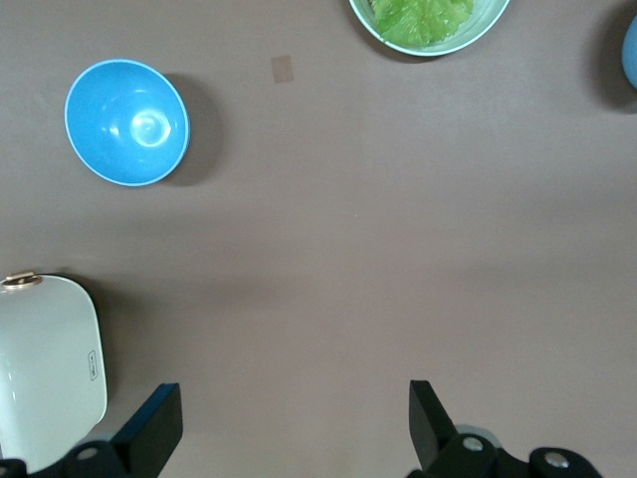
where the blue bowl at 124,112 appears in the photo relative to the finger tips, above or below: Above
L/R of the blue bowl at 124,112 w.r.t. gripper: Left
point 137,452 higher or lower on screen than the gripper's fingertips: Lower
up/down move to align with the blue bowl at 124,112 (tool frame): 0.193m up
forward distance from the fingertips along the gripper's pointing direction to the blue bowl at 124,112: 0.312m
